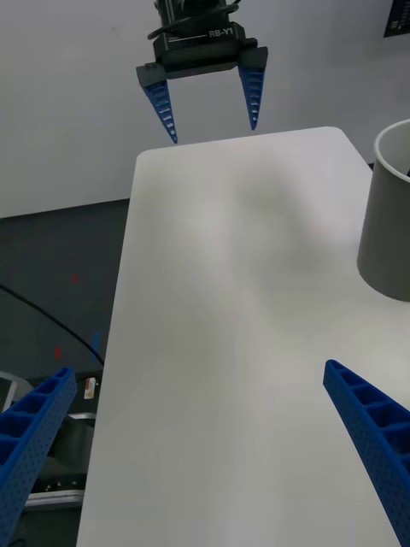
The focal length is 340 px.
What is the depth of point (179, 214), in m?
0.777
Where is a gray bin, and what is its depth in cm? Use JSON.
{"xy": [389, 213], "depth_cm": 46.8}
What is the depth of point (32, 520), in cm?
81.7
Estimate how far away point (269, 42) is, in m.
1.537
